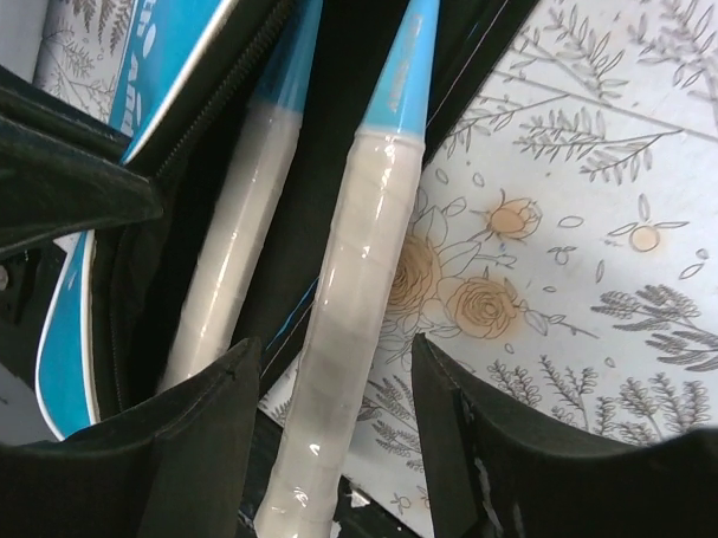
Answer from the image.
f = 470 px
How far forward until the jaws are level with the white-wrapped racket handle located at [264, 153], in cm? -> Something like 8.6 centimetres.
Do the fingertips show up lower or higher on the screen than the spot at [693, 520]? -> The fingertips are higher in the photo.
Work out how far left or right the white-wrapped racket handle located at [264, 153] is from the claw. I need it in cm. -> About 3.1 centimetres left.
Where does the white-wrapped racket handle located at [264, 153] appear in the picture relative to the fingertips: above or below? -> The white-wrapped racket handle located at [264, 153] appears above the fingertips in the picture.
